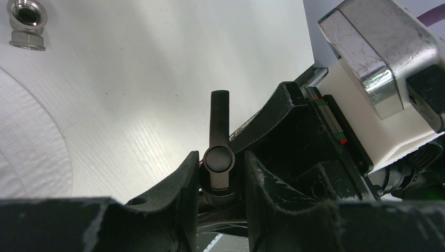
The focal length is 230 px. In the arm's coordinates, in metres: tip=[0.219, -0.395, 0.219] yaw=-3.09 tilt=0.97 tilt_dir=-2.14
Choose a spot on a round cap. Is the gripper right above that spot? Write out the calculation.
Round cap: at (220, 157)
Going straight down, the gripper lands at: (223, 155)
Offset right in the image ≈ -0.012 m
Offset up in the image ≈ 0.004 m
Image right, in the arm's axes = (cos(yaw), sin(yaw)) = (cos(-3.09), sin(-3.09)) = (-0.999, -0.052)
Image up, in the arm's axes = (-sin(yaw), cos(yaw)) = (0.052, -0.999)
Move = offset right × image right + offset up × image up = -0.012 × (-0.999, -0.052) + 0.004 × (0.052, -0.999) = (0.012, -0.003) m
Goal = tip + move = (0.219, -0.395) + (0.012, -0.003) = (0.231, -0.398) m
Length of the move = √(0.012² + (-0.003)²) = 0.012 m
Lined up (within 0.02 m)? 0.012 < 0.02, so yes
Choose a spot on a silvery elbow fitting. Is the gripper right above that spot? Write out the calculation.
Silvery elbow fitting: at (26, 21)
Going straight down, the gripper lands at: (223, 155)
Offset right in the image ≈ -0.090 m
Offset up in the image ≈ 0.105 m
Image right, in the arm's axes = (cos(yaw), sin(yaw)) = (cos(-3.09), sin(-3.09)) = (-0.999, -0.052)
Image up, in the arm's axes = (-sin(yaw), cos(yaw)) = (0.052, -0.999)
Move = offset right × image right + offset up × image up = -0.090 × (-0.999, -0.052) + 0.105 × (0.052, -0.999) = (0.095, -0.100) m
Goal = tip + move = (0.219, -0.395) + (0.095, -0.100) = (0.314, -0.495) m
Length of the move = √(0.095² + (-0.100)²) = 0.138 m
Lined up (within 0.02 m)? 0.138 ≥ 0.02, so no
